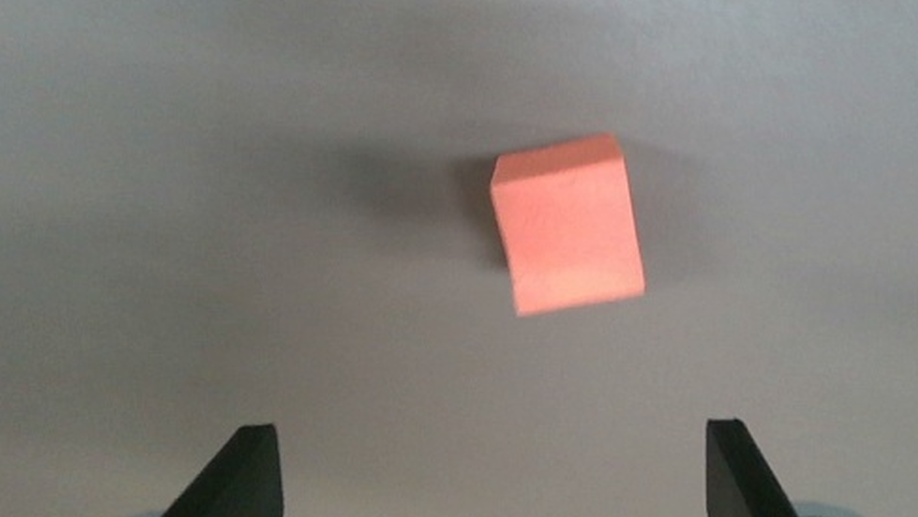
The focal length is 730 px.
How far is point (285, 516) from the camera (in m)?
0.42
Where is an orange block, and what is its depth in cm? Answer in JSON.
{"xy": [561, 197], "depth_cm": 32.0}
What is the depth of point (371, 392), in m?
0.40
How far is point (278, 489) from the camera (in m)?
0.15
